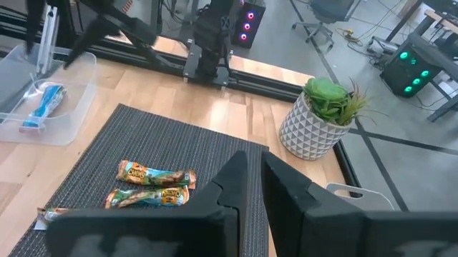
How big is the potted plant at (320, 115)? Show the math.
Physical size ≈ 18.5 cm
Edge pixels: (293, 154), (341, 86)
Size in the image = √((341 - 293)² + (154 - 86)²) = 83 px
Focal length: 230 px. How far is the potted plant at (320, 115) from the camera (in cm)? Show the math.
Depth = focal length · physical size / size in the image = 230 · 18.5 / 83 = 51.3 cm
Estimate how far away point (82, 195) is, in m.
0.372
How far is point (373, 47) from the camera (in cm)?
378.8
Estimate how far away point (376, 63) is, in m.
3.549
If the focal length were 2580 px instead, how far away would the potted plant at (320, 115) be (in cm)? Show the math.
Depth = focal length · physical size / size in the image = 2580 · 18.5 / 83 = 575.1 cm
